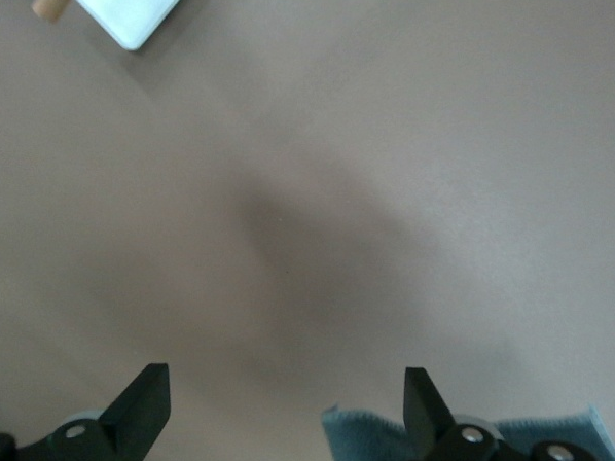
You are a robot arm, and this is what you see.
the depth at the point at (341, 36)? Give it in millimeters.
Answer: about 357 mm
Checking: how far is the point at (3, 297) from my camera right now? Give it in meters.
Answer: about 0.464 m
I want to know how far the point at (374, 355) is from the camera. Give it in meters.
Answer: about 0.472 m
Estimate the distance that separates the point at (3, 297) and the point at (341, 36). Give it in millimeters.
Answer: about 473 mm
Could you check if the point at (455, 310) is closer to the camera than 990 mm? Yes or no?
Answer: yes
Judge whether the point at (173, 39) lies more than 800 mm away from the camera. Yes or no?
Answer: no
